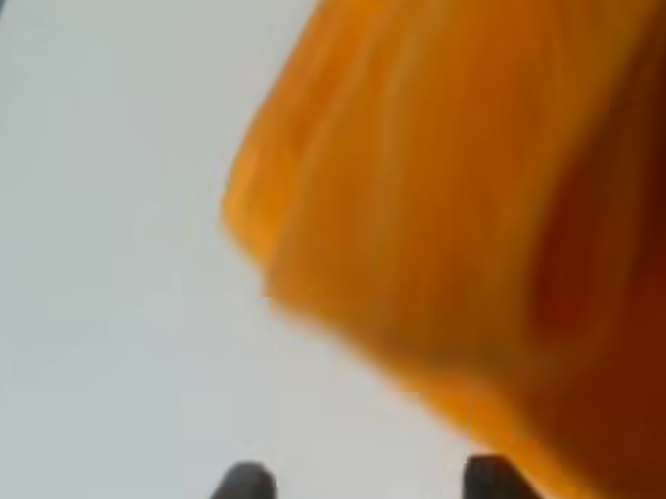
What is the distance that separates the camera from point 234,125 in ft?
0.691

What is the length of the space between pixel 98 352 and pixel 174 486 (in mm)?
40

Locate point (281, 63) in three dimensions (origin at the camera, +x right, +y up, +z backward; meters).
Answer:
(-0.012, 0.042, -0.204)

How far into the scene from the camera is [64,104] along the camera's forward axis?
0.242m

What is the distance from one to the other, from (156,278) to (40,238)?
44 mm

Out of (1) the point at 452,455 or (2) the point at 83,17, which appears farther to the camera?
(2) the point at 83,17

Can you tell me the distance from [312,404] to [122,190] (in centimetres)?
7.6

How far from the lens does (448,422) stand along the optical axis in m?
0.176

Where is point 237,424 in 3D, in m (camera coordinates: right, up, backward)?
(-0.022, -0.040, -0.206)

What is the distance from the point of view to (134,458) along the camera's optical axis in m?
0.222

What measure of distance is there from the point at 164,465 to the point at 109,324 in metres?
0.039

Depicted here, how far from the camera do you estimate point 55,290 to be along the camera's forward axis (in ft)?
0.786

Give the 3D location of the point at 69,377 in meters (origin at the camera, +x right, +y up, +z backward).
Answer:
(-0.069, -0.034, -0.235)

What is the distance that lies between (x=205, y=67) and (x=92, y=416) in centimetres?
9.2

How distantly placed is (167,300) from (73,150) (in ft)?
0.169

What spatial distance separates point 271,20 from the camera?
0.206 meters

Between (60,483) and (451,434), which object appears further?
(60,483)

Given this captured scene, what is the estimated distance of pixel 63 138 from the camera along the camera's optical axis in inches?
9.51

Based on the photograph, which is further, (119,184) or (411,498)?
(119,184)

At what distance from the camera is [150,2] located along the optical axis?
0.745 feet

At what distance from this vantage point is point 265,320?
203 millimetres
